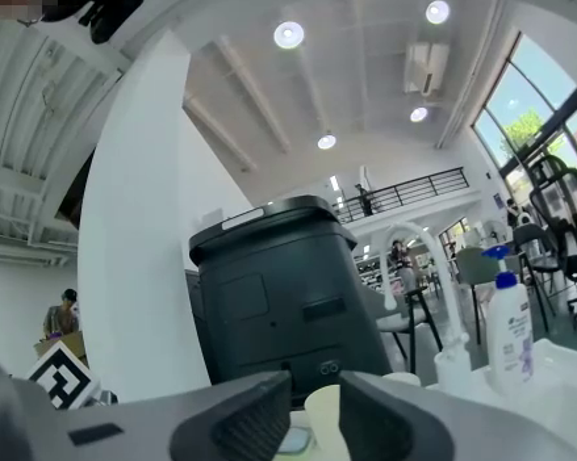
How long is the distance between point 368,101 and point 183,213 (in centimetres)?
512.5

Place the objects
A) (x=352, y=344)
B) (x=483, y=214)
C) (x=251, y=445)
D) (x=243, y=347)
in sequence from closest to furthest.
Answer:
1. (x=251, y=445)
2. (x=352, y=344)
3. (x=243, y=347)
4. (x=483, y=214)

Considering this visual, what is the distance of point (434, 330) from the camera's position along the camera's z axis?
3.037 feet

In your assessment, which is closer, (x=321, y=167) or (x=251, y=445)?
(x=251, y=445)

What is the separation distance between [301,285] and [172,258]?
0.382 meters

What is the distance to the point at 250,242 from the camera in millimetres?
597

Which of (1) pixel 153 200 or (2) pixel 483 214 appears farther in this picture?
(2) pixel 483 214

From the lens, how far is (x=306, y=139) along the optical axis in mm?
5855

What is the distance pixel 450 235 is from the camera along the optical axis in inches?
189.02

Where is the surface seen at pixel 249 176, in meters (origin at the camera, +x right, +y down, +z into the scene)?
(-1.262, -1.731, 6.421)

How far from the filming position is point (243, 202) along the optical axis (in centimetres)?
342.1

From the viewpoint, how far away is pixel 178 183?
683mm

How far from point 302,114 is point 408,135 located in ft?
10.711

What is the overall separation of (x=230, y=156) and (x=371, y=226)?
4.433 meters

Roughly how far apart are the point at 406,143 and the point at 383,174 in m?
1.298

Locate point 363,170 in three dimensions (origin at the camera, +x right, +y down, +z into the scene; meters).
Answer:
(2.146, -1.845, 5.601)

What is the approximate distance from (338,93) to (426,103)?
2.369m

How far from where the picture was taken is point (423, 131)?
5.142 m

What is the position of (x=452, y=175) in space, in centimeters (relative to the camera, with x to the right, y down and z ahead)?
(470.9, -187.1, 472.5)

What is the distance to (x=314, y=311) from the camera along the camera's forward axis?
1.607ft

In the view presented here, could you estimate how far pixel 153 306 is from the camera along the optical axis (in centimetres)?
41.8

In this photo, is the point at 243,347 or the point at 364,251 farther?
the point at 364,251

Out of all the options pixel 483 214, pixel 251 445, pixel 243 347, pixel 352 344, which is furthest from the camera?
pixel 483 214
